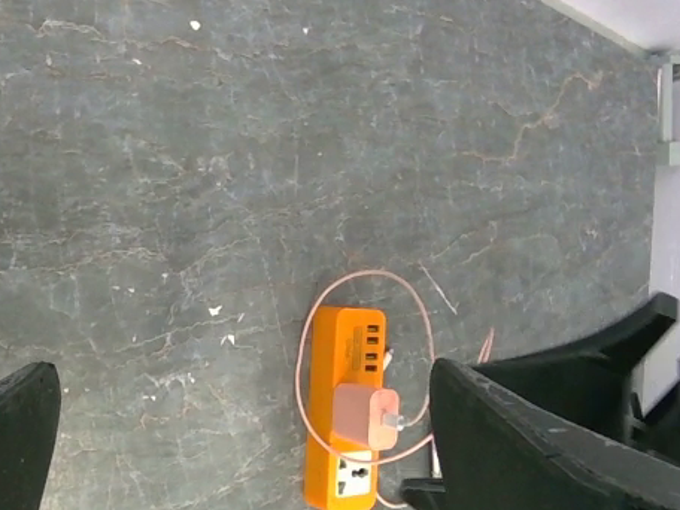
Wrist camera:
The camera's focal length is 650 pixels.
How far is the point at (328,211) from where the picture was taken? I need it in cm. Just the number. 52.6
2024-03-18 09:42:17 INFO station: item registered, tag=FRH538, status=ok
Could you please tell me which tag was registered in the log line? FRH538
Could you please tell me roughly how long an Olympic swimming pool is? An Olympic swimming pool is 50 metres long.
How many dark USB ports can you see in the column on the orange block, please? There are four dark USB ports in the column.
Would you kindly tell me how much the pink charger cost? I'm sorry, but I can't tell what the charger cost from a photo.
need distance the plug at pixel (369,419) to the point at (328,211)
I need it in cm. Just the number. 16.9
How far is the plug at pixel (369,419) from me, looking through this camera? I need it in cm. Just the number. 46.2
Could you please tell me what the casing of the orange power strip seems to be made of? Plastic, it seems
